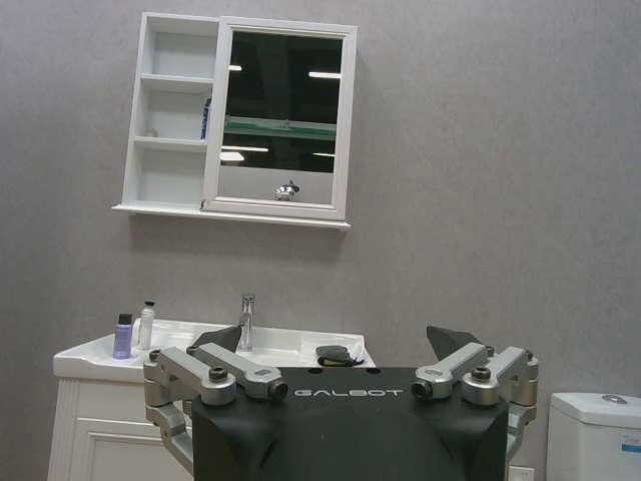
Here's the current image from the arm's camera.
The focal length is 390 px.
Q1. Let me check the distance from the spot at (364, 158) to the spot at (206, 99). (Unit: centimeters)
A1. ~57.7 cm

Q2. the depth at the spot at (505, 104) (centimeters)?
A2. Estimated at 134.7 cm.

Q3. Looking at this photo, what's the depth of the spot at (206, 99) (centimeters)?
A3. Looks like 134.0 cm.

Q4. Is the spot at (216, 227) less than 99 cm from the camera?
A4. no

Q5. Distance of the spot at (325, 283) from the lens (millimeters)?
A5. The camera is 1323 mm from the spot at (325, 283).

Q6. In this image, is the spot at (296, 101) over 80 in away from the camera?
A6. no

